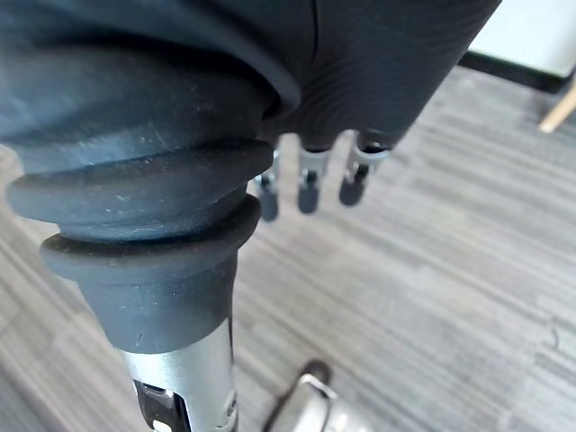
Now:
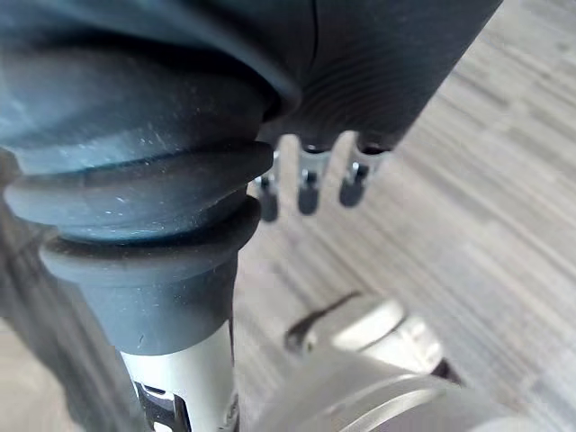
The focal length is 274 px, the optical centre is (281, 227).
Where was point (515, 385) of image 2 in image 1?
[492, 428]
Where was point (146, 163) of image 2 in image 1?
on the gripper
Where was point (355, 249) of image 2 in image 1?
[310, 321]
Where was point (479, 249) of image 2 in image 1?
[420, 295]
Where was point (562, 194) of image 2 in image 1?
[474, 228]
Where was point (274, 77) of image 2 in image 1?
on the gripper
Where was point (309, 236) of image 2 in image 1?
[262, 317]
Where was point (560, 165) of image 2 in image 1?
[464, 203]
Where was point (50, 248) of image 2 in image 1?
on the gripper
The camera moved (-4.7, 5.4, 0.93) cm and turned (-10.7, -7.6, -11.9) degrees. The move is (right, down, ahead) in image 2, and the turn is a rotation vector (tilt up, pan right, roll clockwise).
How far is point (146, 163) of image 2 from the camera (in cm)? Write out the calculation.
Same point in image 1: it moves with the camera, so can't triangulate
Depth: about 5.5 cm
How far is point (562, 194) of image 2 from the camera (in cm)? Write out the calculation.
Same point in image 1: (474, 228)
Lens distortion: small
Without the rotation = (474, 228) rotated by (10.7, 7.6, 11.9) degrees = (535, 223)
Parallax in y = 223 - 194 = 29 px
Pixels from centre = 223 - 227 = -4 px
Depth = (focal length * move down - pixels from centre * move ahead) / parallax = (274 * 5.4 - (-4) * 0.93) / 29 = (1479.6 - (-3.72)) / 29 = 1483.32 / 29 = 51.1 cm
